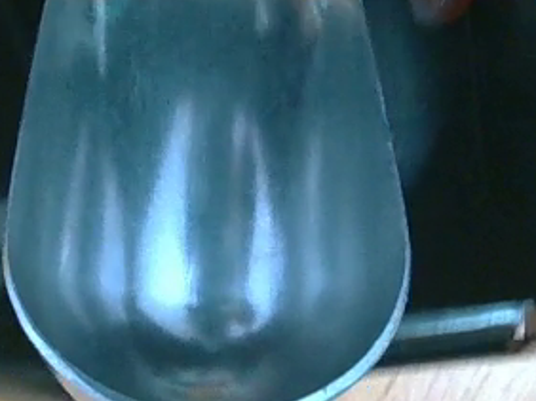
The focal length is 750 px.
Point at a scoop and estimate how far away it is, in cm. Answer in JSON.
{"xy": [208, 238], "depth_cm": 11.6}
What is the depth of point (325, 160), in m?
0.120
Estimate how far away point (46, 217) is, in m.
0.112
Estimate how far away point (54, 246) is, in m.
0.111
